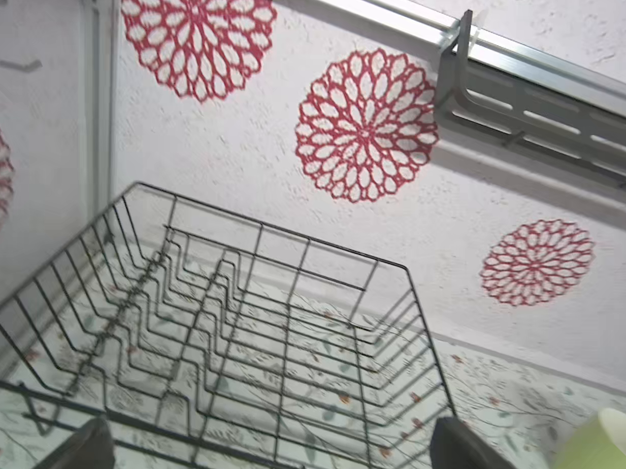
[INFO] the surface at (412, 4) distance from viewpoint (cm): 39.6
[INFO] the surface at (24, 247) distance from lens (cm): 42.1
[INFO] the surface at (340, 51) camera depth (cm): 43.9
[INFO] closest between the surface at (363, 435) and the surface at (91, 397): surface at (91, 397)
[INFO] the surface at (141, 341) camera depth (cm): 40.6
